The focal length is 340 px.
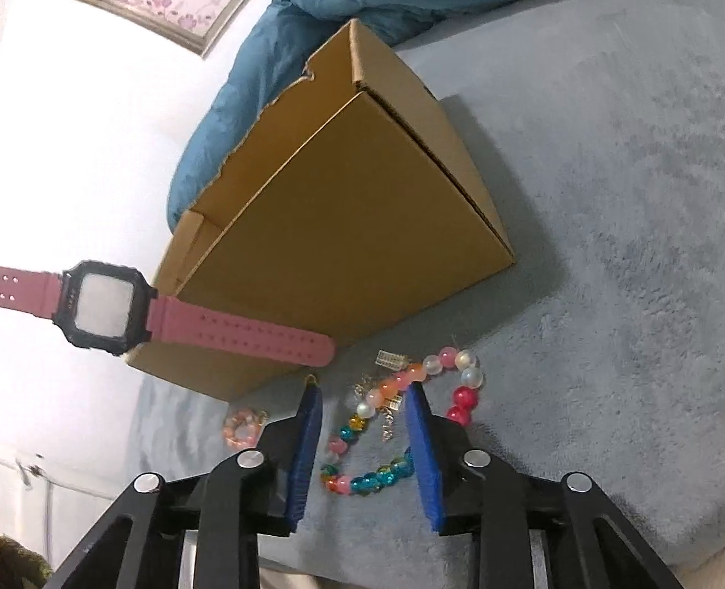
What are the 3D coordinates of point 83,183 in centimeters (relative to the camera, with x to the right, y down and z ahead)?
(-159.3, -65.9, 138.6)

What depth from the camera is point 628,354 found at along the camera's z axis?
101 millimetres

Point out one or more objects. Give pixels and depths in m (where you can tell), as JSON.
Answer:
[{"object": "small orange bead bracelet", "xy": [243, 427]}, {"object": "multicoloured bead bracelet", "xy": [387, 384]}, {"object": "black case", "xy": [101, 308], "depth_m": 0.129}, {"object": "box", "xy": [331, 213], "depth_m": 0.134}]

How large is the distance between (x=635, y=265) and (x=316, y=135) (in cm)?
13.8

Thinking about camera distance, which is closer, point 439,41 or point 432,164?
point 432,164

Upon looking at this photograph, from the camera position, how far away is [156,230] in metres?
1.67

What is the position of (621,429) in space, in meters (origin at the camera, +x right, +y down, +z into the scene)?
(0.095, 0.048, 0.091)

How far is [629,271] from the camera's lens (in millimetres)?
113

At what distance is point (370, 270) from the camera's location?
0.17 m

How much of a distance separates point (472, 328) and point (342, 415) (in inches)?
3.86

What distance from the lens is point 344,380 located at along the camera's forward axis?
8.52 inches

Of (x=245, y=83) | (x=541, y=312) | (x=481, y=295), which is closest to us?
(x=541, y=312)

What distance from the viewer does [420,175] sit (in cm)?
12.1

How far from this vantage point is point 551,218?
0.508ft

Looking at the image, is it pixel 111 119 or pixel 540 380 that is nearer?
pixel 540 380

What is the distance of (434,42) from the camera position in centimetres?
36.0

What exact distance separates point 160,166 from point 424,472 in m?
2.33

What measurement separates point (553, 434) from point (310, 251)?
130 millimetres
